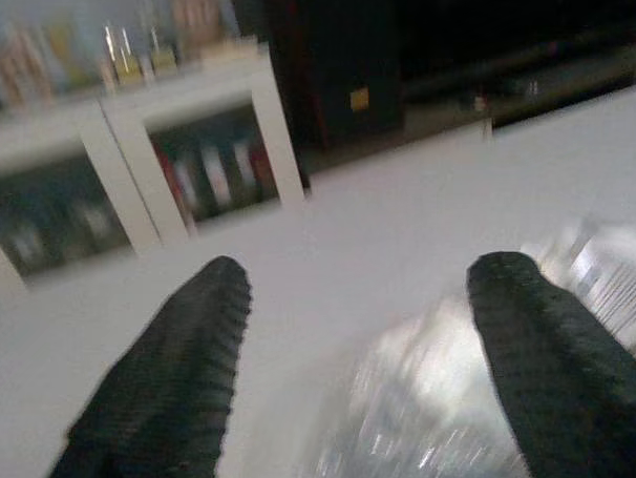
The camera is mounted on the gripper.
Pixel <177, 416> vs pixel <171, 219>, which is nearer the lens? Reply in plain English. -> Closer: pixel <177, 416>
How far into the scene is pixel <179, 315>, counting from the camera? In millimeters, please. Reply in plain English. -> About 77 millimeters.
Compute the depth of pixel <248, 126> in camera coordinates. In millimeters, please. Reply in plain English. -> The camera is 959 millimeters from pixel <248, 126>.
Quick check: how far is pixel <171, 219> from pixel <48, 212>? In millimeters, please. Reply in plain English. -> That's roughly 254 millimeters.
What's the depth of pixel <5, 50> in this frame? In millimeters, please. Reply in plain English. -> I'd say 974 millimeters.
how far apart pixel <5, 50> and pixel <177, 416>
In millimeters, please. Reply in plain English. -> It comes to 1227 millimeters.
